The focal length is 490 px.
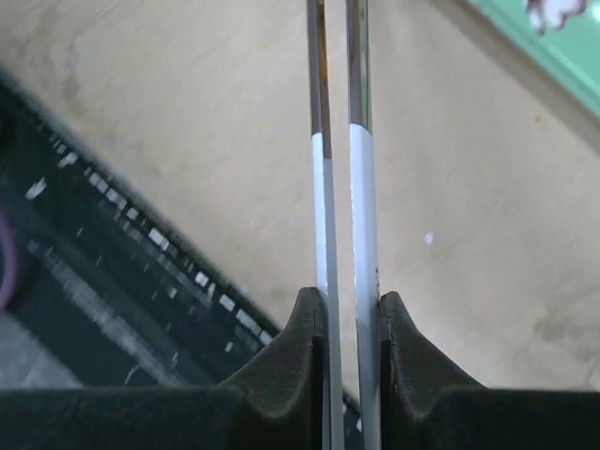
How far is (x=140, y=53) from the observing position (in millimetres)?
297

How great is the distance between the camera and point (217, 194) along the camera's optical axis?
0.950 ft

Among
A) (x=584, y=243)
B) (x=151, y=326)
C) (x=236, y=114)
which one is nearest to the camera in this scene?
(x=584, y=243)

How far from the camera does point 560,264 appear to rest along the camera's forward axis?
23.6 cm

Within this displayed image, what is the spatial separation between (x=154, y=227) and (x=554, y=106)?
231 mm

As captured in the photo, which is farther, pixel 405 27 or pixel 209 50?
pixel 209 50

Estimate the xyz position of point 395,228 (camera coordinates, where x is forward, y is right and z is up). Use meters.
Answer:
(0.260, 0.052, -0.002)

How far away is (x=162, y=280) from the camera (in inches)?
11.80

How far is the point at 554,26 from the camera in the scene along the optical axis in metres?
0.226

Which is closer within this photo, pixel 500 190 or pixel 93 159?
pixel 500 190

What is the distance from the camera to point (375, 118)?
0.850ft

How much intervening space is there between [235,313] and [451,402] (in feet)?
0.849

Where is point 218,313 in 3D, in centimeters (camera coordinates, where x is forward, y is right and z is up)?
(29.1, -4.7, -5.2)

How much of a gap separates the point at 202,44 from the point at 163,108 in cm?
4.3

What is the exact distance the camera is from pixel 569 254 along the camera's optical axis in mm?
234

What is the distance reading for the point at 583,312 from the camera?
23.3 cm

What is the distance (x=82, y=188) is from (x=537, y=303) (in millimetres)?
271

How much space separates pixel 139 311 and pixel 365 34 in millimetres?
205

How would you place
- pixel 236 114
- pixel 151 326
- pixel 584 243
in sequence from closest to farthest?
1. pixel 584 243
2. pixel 236 114
3. pixel 151 326

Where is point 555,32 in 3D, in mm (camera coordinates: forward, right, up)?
(226, 124, 94)

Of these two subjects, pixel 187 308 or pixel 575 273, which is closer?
pixel 575 273

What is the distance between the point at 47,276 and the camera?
31.9 centimetres

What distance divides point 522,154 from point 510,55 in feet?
0.163
